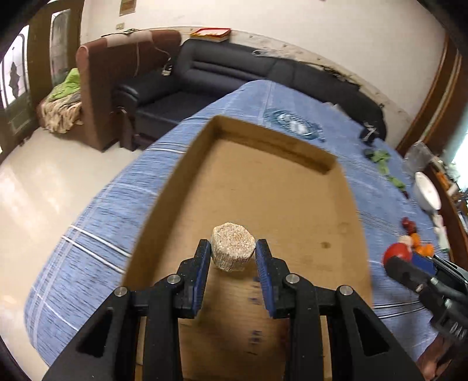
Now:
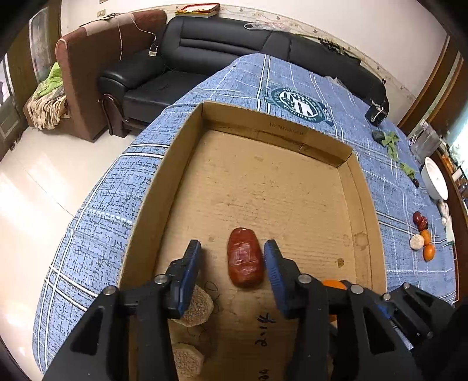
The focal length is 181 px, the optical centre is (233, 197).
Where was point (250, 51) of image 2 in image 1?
[257, 77]
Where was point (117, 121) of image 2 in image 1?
[128, 134]
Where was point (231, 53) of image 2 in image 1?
[239, 78]
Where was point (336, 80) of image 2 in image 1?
[335, 105]
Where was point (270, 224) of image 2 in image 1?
[265, 208]
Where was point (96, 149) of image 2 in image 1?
[105, 159]
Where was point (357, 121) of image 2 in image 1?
[349, 140]
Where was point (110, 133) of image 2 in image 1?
[120, 145]
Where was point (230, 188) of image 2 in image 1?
[235, 180]
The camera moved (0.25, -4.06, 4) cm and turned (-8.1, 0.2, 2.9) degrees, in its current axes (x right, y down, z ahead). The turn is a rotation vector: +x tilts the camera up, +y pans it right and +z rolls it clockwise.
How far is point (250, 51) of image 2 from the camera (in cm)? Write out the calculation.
In image 1: (257, 77)
Lens distortion: too large to triangulate
Depth ≈ 91.5 cm
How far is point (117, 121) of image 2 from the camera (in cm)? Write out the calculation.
In image 1: (128, 134)
Lens distortion: too large to triangulate
Depth ≈ 102.9 cm
